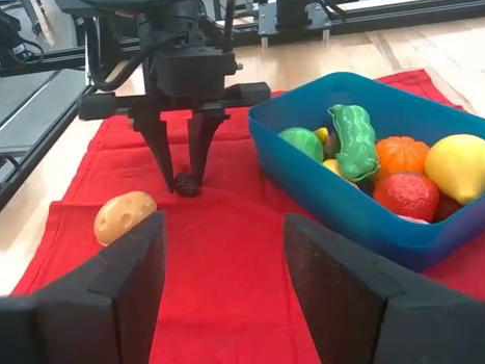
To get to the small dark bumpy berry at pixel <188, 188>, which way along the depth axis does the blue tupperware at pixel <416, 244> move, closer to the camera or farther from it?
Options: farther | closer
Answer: farther
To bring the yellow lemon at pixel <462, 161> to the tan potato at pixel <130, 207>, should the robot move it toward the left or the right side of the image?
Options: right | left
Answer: left
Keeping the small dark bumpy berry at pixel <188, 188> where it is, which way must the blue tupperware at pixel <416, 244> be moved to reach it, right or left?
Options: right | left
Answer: left
